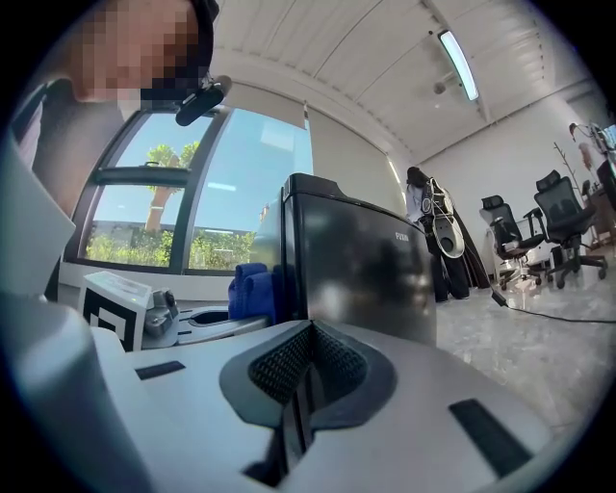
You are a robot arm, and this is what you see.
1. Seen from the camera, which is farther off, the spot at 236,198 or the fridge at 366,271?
The spot at 236,198.
